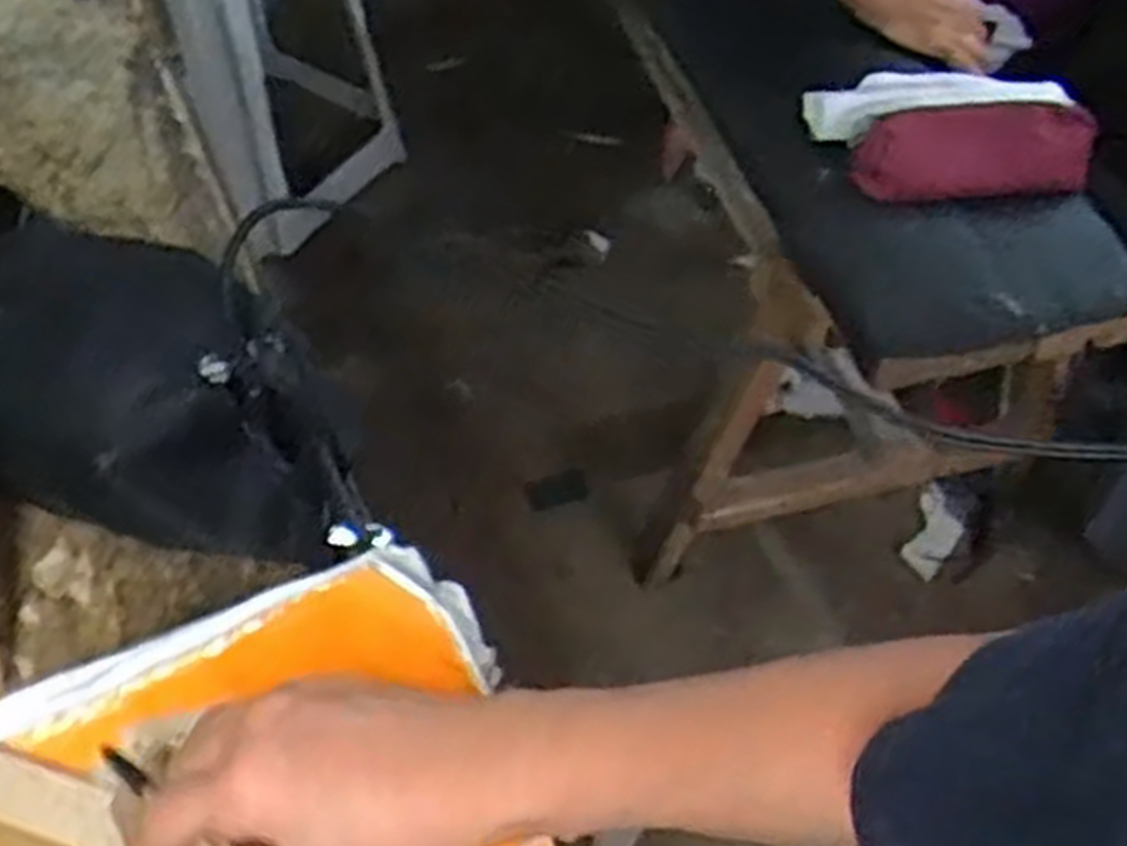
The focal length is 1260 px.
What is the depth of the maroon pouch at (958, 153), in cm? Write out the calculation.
Edge pixels: (850, 158), (1094, 144)
Actual span ≈ 21.6 cm
Apparent span = √((1094 − 850)² + (158 − 144)²) = 244 px
Distance from the camera = focal length × actual span / apparent span = 1260 × 21.6 / 244 = 111.5 cm
